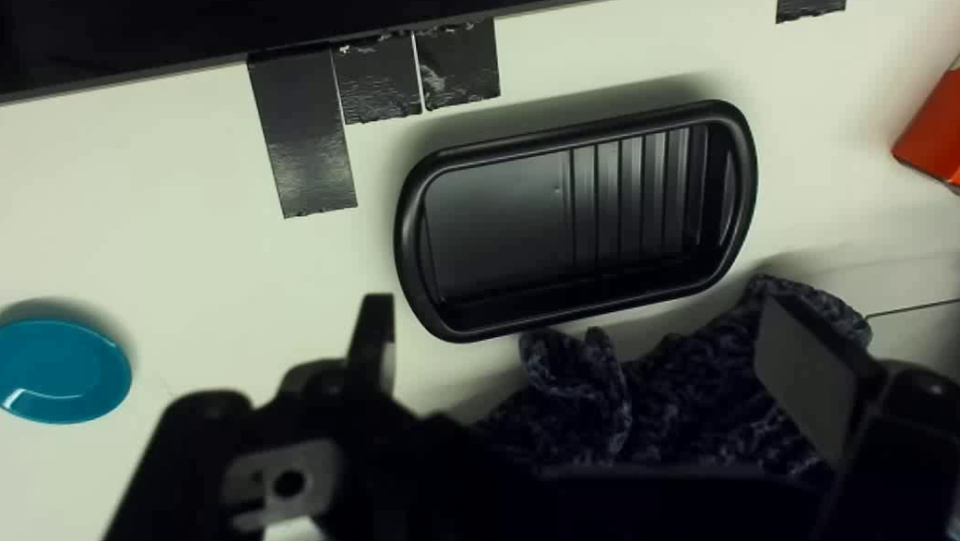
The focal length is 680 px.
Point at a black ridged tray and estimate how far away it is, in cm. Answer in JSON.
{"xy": [578, 221], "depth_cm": 49.1}
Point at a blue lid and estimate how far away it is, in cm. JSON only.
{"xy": [52, 370], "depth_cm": 47.1}
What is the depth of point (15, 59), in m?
1.019
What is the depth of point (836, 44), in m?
0.464
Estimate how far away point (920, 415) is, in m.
0.106
